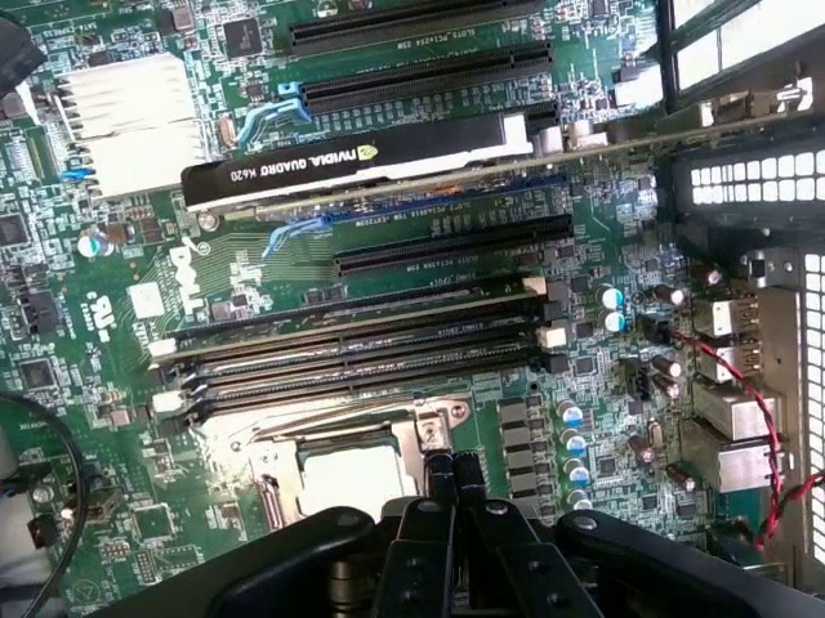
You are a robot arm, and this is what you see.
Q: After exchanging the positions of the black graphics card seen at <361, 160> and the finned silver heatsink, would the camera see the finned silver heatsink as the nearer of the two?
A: yes
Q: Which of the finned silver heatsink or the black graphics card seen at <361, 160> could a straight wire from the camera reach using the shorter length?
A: the black graphics card
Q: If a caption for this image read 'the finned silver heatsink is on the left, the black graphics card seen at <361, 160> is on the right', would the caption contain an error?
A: no
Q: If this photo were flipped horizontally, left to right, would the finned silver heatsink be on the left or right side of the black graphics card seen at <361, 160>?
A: right
